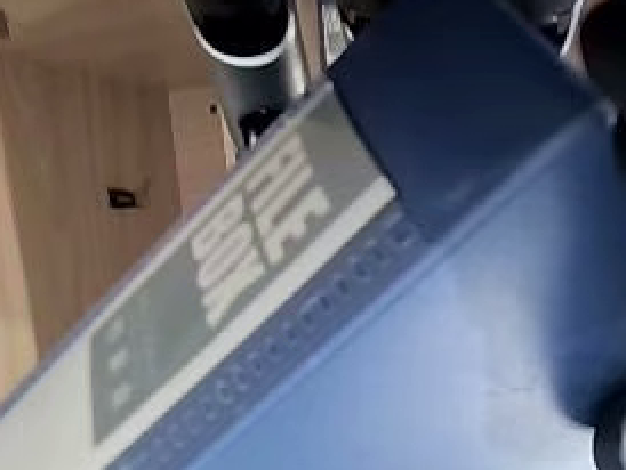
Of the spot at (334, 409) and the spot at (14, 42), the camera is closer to the spot at (334, 409).
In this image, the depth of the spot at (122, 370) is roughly 0.12 m.
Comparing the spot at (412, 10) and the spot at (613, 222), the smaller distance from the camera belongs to the spot at (613, 222).
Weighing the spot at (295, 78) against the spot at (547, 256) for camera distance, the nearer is the spot at (547, 256).
